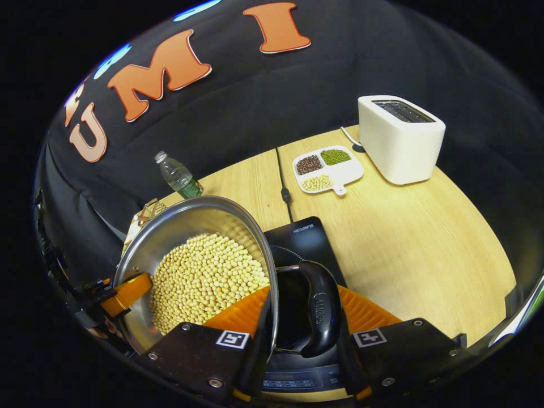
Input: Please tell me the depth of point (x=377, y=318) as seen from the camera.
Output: ~6.8 cm.
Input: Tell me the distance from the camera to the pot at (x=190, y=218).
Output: ~21.3 cm.
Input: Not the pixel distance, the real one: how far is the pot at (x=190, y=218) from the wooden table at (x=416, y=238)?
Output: ~30.8 cm.
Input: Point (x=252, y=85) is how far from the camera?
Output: ~38.1 cm.
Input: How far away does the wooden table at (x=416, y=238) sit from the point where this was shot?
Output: ~18.9 cm.
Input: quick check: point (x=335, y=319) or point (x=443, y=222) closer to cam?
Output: Point (x=335, y=319).
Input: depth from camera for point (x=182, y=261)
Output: ~20.9 cm.
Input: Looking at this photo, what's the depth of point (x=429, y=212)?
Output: ~20.3 cm.
